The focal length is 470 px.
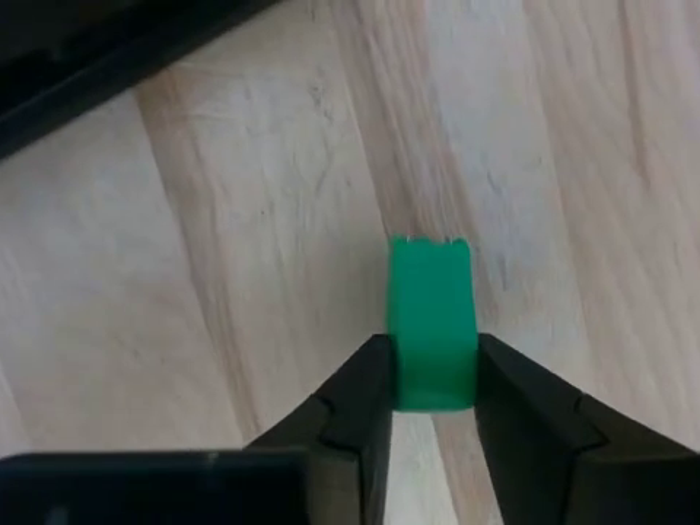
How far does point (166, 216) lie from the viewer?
0.370 ft

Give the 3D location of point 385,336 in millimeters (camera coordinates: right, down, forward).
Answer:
(8, 16, 103)

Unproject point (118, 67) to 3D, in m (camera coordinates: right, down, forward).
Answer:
(-0.049, -0.041, 0.103)

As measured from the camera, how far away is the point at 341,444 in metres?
0.06

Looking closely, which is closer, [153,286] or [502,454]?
[502,454]

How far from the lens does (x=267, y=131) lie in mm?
112

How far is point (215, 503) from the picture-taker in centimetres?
3.7

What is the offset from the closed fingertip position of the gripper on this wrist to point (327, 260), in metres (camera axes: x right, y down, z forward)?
(-0.024, -0.021, 0.008)

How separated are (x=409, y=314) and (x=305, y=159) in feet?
0.14

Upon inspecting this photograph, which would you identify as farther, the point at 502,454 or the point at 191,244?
the point at 191,244

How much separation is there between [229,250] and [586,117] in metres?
0.10

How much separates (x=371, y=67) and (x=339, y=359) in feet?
0.23

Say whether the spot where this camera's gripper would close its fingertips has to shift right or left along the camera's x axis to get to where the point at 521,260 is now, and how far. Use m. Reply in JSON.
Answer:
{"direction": "right", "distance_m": 0.026}

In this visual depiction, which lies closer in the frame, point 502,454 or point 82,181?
point 502,454

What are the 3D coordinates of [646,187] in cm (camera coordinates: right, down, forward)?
(7.9, -2.0, 12.0)

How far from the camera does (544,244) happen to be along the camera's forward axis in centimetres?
11.9

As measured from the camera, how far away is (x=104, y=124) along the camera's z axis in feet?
0.36

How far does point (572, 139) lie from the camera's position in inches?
4.61

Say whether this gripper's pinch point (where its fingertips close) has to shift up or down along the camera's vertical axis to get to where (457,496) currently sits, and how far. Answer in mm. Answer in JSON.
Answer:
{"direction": "down", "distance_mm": 43}

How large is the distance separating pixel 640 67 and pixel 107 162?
0.436 ft

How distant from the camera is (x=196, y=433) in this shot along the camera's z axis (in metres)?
0.12

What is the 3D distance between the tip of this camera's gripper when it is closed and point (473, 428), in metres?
0.03

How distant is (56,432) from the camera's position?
116 millimetres

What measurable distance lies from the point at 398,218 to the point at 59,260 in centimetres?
7.9

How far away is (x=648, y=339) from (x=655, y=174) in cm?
4.5
